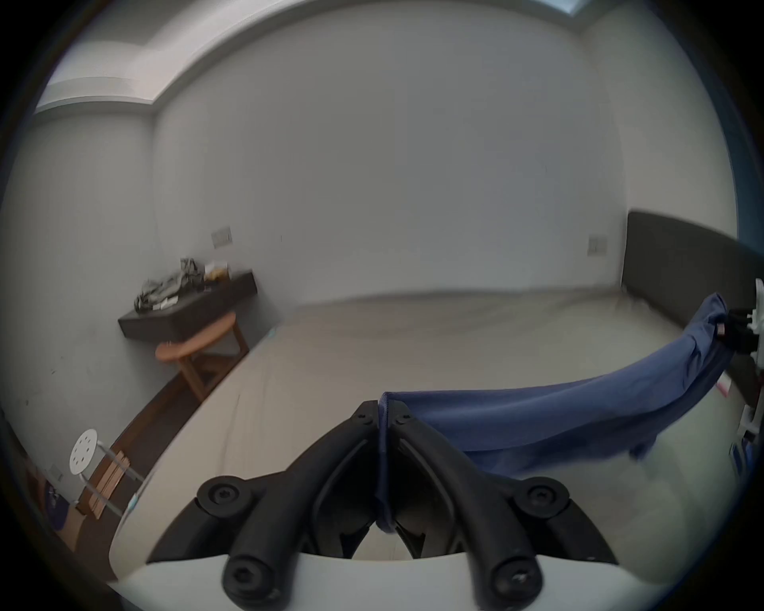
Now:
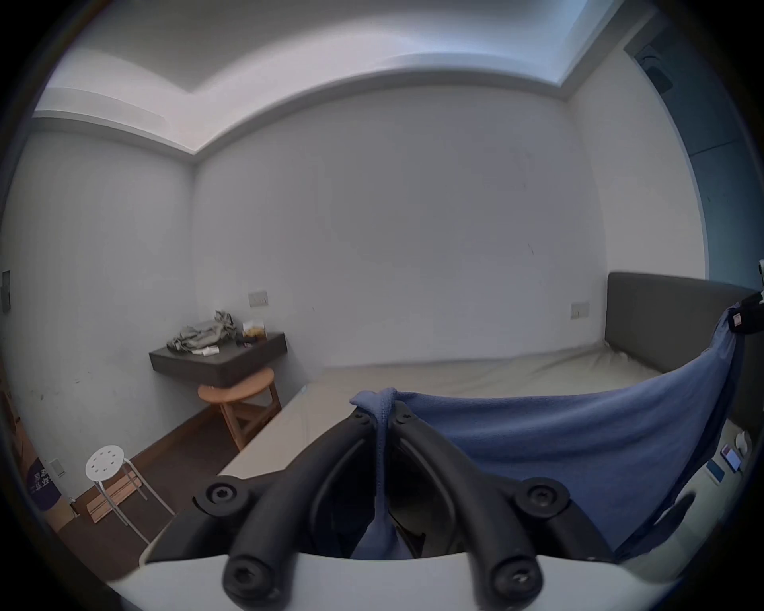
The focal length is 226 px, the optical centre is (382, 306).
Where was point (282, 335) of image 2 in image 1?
[249, 274]
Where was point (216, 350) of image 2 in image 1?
[175, 300]
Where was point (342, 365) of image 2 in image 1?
[318, 302]
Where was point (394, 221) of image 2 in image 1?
[374, 125]
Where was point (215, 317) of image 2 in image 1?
[180, 266]
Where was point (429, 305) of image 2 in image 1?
[421, 223]
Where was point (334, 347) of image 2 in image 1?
[308, 281]
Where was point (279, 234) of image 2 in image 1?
[239, 158]
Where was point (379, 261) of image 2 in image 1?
[356, 171]
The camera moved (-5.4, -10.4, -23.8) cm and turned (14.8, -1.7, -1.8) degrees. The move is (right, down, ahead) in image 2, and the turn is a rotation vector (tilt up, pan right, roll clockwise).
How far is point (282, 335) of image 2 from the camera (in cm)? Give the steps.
In image 1: (249, 274)
Lens distortion: too large to triangulate
Depth by eye ≈ 144.0 cm
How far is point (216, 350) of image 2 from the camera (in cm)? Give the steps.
In image 1: (175, 300)
Lens distortion: too large to triangulate
Depth by eye ≈ 108.1 cm
